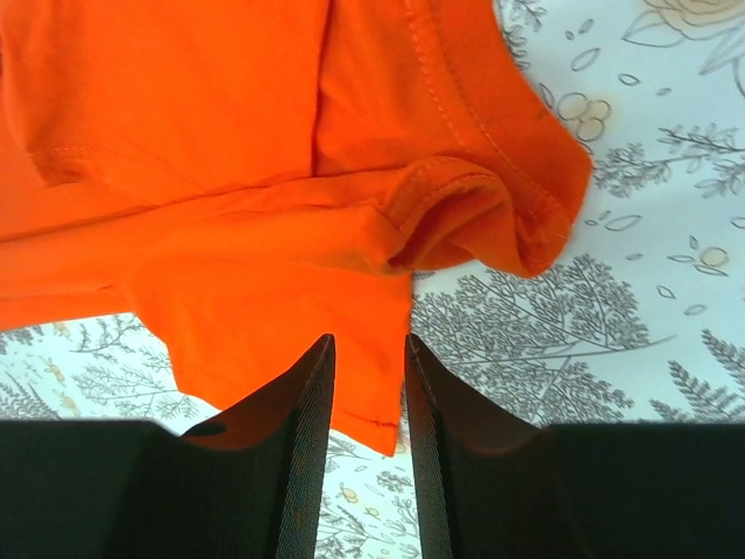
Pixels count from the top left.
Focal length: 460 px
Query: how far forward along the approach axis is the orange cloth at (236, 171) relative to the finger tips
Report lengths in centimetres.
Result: 8.8
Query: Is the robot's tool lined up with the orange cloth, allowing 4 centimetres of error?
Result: No.
